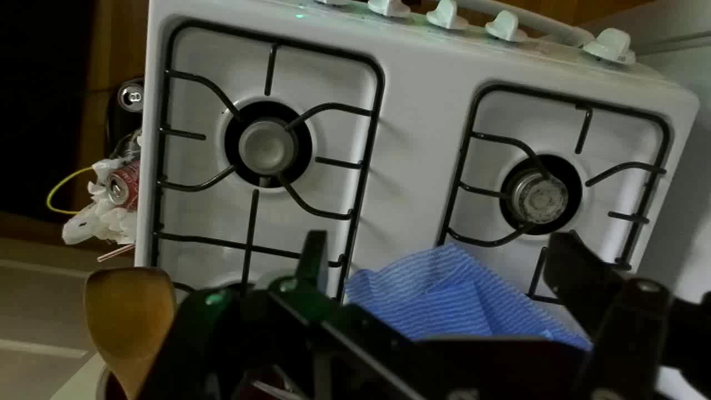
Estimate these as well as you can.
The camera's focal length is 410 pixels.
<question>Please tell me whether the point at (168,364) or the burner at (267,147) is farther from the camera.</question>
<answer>The burner at (267,147) is the farther one.</answer>
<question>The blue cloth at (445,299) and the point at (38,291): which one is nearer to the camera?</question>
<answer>Looks like the blue cloth at (445,299).</answer>
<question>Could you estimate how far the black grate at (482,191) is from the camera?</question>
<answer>The depth is 46.7 centimeters.</answer>
